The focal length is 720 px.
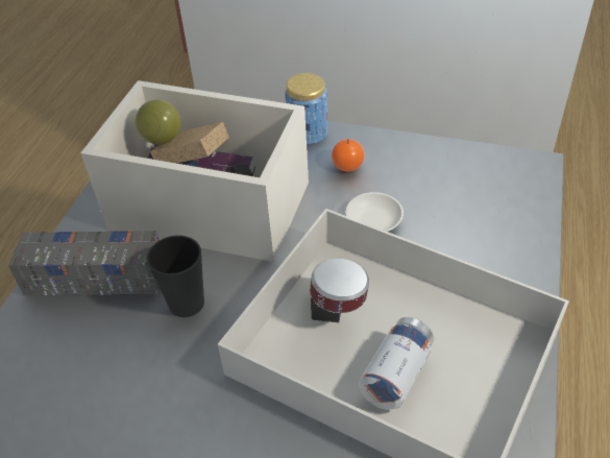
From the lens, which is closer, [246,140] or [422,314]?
[422,314]

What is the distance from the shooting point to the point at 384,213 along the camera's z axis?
124.6 cm

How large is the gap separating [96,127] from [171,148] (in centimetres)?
145.0

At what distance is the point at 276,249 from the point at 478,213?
0.36 m

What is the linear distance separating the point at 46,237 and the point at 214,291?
273mm

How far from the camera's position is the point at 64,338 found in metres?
1.10

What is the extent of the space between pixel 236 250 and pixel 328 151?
11.95 inches

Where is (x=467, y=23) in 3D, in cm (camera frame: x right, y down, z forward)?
(33.4, -42.2, 146.0)

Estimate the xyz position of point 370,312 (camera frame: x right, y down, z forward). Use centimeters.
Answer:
(10.1, 12.8, 109.9)

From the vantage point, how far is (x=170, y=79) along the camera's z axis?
8.920 ft

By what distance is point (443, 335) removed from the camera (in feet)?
3.49

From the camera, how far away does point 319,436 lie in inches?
37.89

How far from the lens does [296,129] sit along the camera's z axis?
117.2cm

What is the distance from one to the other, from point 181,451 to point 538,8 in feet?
3.46

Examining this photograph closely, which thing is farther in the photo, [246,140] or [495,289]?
[246,140]

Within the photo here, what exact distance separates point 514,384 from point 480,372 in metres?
0.05

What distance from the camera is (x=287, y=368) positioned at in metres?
1.04

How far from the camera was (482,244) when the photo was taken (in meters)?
1.19

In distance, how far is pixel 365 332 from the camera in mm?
1074

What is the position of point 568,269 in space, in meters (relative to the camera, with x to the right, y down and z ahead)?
(0.748, 0.115, 1.994)
